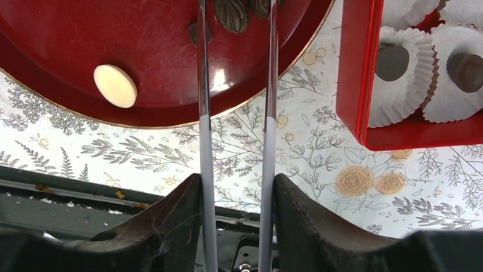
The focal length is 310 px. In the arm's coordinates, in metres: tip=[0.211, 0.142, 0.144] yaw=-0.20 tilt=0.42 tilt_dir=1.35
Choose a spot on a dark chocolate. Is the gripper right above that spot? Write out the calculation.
Dark chocolate: at (465, 66)
Spot straight below the gripper: (237, 102)
Gap right in the picture ~ 0.188 m
Gap up in the picture ~ 0.028 m
Picture right, in the arm's axes = (cos(yaw), sin(yaw)) = (cos(-0.20), sin(-0.20)) = (0.980, -0.199)
Picture up, in the arm's axes = (-sin(yaw), cos(yaw)) = (0.199, 0.980)
Move = gap right * picture right + gap up * picture up = 0.188 * (0.980, -0.199) + 0.028 * (0.199, 0.980) = (0.190, -0.010) m
New position = tip + move = (0.211, 0.142) + (0.190, -0.010) = (0.401, 0.132) m
Length of the move = sqrt(0.190**2 + (-0.010)**2) = 0.190 m
Lined up (within 0.02 m)? 0.190 >= 0.02, so no
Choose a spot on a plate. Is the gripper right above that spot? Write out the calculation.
Plate: at (50, 28)
Spot straight below the gripper: (237, 102)
Gap right in the picture ~ -0.151 m
Gap up in the picture ~ 0.058 m
Picture right, in the arm's axes = (cos(yaw), sin(yaw)) = (cos(-0.20), sin(-0.20)) = (0.980, -0.199)
Picture up, in the arm's axes = (-sin(yaw), cos(yaw)) = (0.199, 0.980)
Move = gap right * picture right + gap up * picture up = -0.151 * (0.980, -0.199) + 0.058 * (0.199, 0.980) = (-0.136, 0.087) m
New position = tip + move = (0.211, 0.142) + (-0.136, 0.087) = (0.075, 0.229) m
Length of the move = sqrt((-0.136)**2 + 0.087**2) = 0.161 m
Lined up (within 0.02 m)? 0.161 >= 0.02, so no
